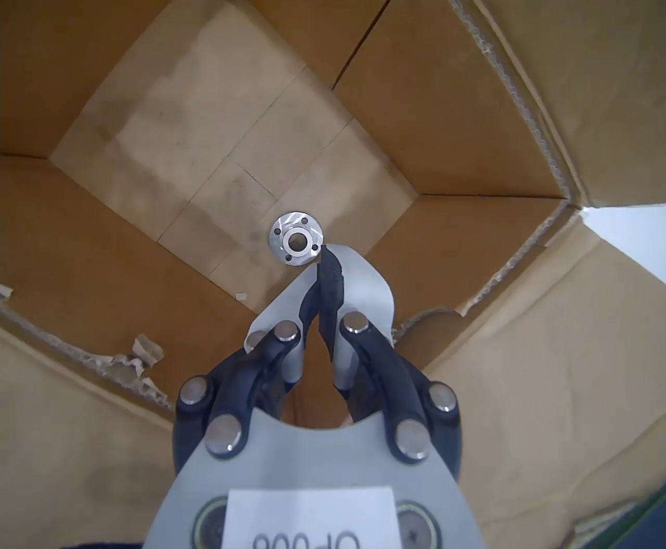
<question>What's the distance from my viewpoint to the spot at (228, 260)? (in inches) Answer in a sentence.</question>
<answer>Along the camera's viewing axis, the spot at (228, 260) is 10.4 inches out.</answer>
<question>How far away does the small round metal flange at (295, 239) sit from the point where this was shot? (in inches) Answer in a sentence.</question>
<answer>The range from the camera to the small round metal flange at (295, 239) is 10.3 inches.</answer>
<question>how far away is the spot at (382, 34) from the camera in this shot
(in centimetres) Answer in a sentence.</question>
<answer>The spot at (382, 34) appears at a camera distance of 13.3 centimetres.</answer>
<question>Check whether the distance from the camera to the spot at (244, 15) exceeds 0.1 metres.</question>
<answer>Yes</answer>
